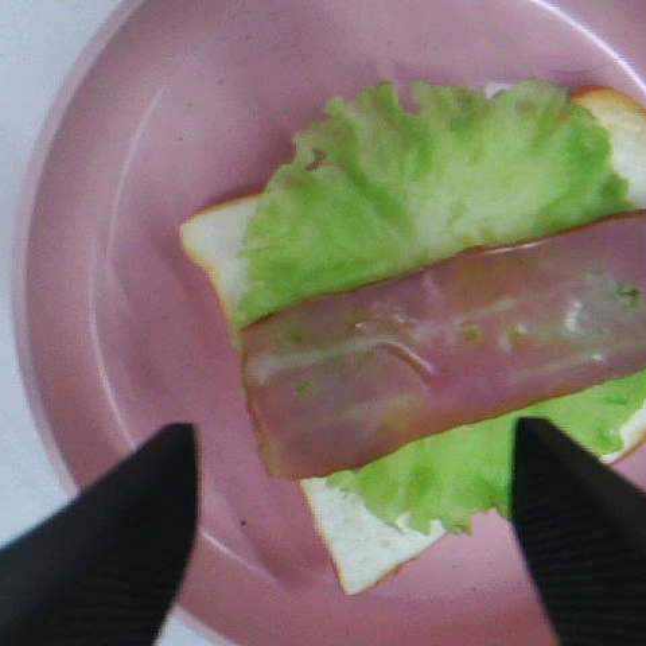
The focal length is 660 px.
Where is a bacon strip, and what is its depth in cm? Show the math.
Position in the image: (487, 333)
Endpoints: (458, 255), (506, 410)
Size in the image = sqrt((506 - 458)^2 + (410 - 255)^2) = 162 px
True size: about 4.2 cm
Depth = focal length * true size / size in the image = 660 * 4.2 / 162 = 17.1 cm
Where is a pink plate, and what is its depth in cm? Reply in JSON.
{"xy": [181, 108], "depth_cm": 17.5}
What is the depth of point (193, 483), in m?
0.116
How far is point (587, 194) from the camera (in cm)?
17.3
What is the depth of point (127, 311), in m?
0.178
